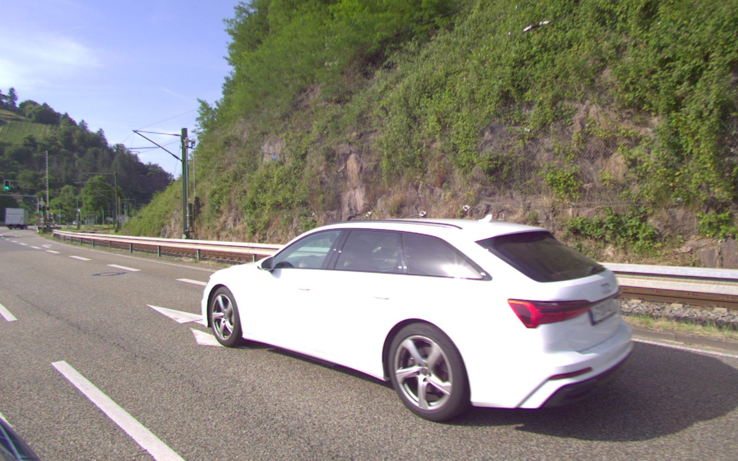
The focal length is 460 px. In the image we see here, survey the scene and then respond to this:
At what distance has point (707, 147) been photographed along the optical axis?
428 inches

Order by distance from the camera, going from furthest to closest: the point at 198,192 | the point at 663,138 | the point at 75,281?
1. the point at 198,192
2. the point at 663,138
3. the point at 75,281

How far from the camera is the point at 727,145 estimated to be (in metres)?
11.3

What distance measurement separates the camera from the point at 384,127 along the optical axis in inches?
766

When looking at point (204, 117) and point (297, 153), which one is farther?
point (204, 117)

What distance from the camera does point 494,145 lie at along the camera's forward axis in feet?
50.1

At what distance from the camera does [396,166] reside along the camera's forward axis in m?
18.8

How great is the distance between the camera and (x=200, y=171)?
118 feet

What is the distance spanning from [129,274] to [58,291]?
8.43 feet

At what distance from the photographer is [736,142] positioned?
36.7ft

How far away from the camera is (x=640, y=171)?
41.9 ft

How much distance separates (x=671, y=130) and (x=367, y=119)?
13.2 meters

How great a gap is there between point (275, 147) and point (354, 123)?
264 inches

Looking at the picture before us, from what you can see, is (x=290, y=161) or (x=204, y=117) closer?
(x=290, y=161)

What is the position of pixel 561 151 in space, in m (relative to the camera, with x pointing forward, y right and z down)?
(14.16, 6.02, -2.42)

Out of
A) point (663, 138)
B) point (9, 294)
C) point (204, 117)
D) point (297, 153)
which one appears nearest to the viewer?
point (9, 294)

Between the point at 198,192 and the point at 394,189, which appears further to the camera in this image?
the point at 198,192

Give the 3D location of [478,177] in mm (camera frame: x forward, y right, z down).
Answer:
(15811, 3811, -1816)

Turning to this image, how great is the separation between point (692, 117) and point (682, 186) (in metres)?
1.74

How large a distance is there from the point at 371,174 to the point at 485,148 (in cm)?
565

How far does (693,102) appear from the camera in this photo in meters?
11.0

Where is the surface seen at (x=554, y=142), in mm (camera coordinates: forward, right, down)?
(14290, 5862, -2711)

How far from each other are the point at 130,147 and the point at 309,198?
1498cm
